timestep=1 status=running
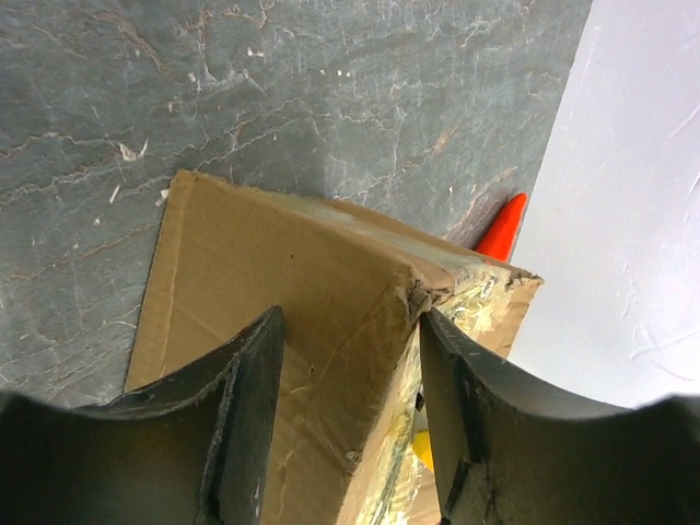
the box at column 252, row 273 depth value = 0.166 m
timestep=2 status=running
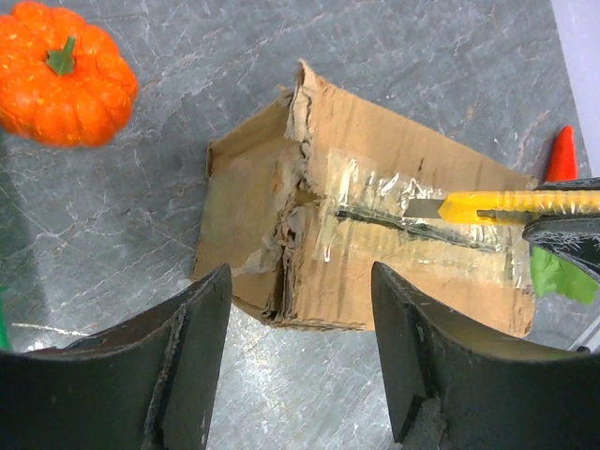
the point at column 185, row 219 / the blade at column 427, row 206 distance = 0.175 m
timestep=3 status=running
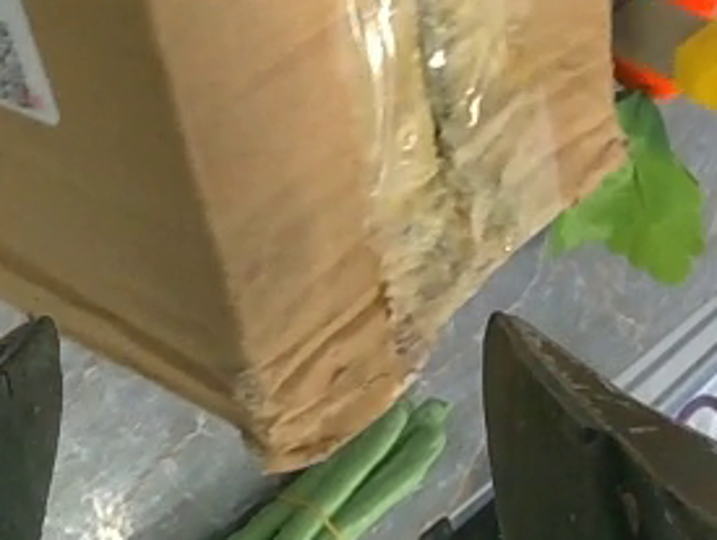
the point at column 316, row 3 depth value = 0.148 m
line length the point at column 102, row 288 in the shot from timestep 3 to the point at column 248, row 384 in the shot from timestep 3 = 0.041 m
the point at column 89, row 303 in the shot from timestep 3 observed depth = 0.189 m
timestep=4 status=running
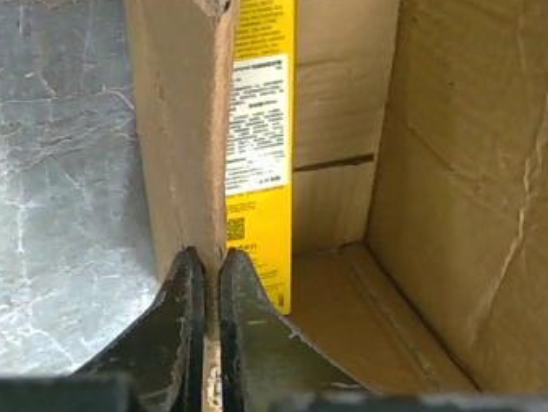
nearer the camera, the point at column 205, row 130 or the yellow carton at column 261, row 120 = the point at column 205, row 130
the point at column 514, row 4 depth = 0.207 m
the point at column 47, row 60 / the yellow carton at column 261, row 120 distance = 0.080 m
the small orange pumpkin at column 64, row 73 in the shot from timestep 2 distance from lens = 0.197 m
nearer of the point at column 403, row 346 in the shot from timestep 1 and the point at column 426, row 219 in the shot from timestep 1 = the point at column 403, row 346 in the shot from timestep 1
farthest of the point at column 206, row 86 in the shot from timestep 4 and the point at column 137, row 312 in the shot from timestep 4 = the point at column 137, row 312 in the shot from timestep 4
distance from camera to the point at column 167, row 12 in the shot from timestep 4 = 0.135 m
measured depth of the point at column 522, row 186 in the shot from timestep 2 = 0.256 m
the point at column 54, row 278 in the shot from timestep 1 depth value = 0.170 m
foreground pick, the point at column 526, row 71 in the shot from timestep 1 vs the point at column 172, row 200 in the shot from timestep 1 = the point at column 172, row 200 in the shot from timestep 1
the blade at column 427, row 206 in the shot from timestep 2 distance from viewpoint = 0.192 m
